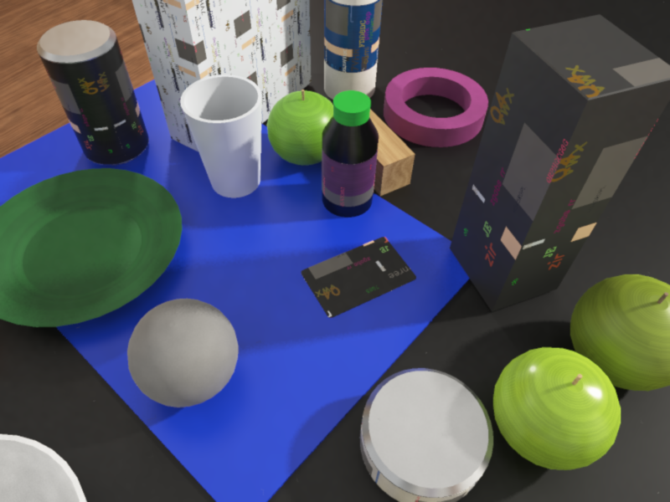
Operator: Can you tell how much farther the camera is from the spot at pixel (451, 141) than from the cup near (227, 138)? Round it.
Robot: ~5 inches
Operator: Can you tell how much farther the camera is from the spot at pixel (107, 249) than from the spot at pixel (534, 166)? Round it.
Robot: ~5 inches
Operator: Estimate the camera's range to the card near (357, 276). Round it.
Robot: ~18 inches
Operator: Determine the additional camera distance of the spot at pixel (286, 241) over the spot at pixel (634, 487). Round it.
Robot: ~5 inches
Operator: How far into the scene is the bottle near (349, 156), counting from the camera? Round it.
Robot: ~17 inches
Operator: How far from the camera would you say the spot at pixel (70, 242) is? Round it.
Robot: ~19 inches
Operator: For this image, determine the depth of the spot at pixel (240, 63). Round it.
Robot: ~20 inches
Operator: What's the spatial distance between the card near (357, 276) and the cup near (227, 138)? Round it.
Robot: ~6 inches
